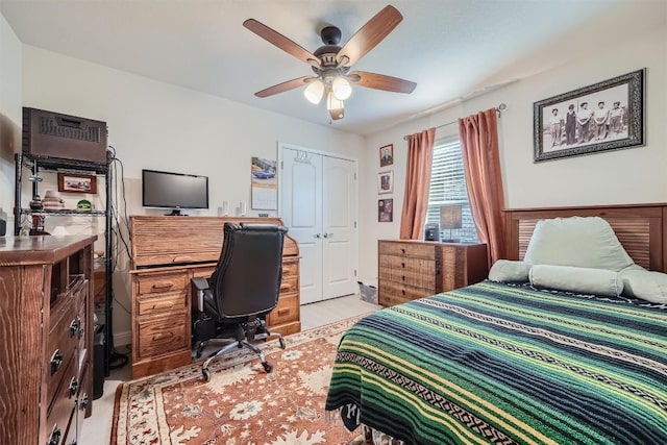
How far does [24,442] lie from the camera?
25.9 inches

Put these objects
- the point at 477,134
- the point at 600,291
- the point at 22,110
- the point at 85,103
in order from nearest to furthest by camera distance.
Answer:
the point at 600,291
the point at 22,110
the point at 85,103
the point at 477,134

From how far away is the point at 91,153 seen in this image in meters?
2.07

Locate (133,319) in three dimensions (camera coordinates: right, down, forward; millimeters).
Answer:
(-1436, 697, 2004)

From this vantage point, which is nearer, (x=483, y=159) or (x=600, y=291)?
(x=600, y=291)

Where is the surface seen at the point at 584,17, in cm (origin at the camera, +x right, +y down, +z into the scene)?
(168, -138, 187)

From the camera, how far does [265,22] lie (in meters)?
1.91

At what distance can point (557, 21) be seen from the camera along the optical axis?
190cm

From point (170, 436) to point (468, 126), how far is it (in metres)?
3.58

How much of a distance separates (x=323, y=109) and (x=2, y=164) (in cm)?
280

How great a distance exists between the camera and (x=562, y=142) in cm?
249

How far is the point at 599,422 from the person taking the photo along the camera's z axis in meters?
0.66

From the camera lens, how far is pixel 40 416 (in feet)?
2.23

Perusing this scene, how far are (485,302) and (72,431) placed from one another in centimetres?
200

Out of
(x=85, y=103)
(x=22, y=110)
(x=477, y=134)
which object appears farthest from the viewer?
(x=477, y=134)

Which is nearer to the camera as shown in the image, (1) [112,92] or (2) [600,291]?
(2) [600,291]

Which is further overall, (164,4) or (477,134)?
(477,134)

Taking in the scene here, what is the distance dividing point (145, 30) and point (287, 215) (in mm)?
2232

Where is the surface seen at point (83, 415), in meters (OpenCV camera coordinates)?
(-1.27, 0.98, 1.42)

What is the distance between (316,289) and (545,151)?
3.06 m

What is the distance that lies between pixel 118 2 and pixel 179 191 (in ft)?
4.87

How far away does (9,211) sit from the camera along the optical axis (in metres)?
1.95

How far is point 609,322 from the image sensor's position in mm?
1272
